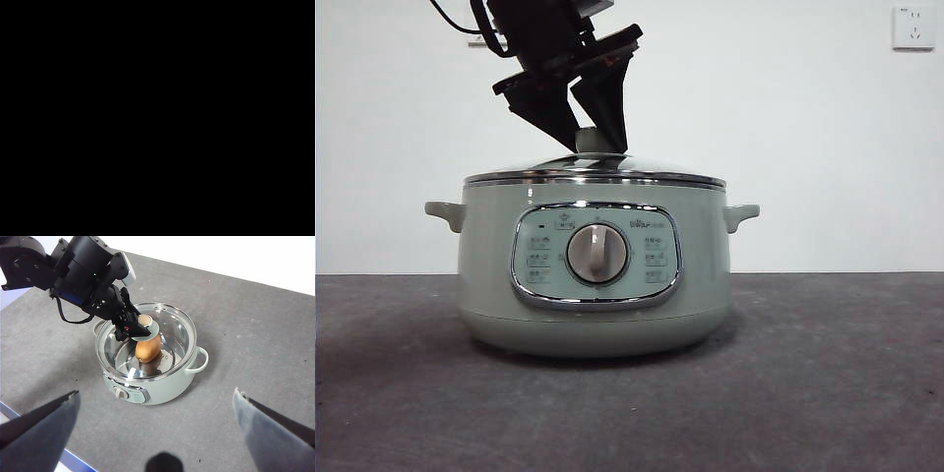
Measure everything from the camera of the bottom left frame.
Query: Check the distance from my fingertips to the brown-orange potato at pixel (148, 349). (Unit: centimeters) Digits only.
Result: 41.5
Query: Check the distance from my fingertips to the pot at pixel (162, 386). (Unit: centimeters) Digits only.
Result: 34.9
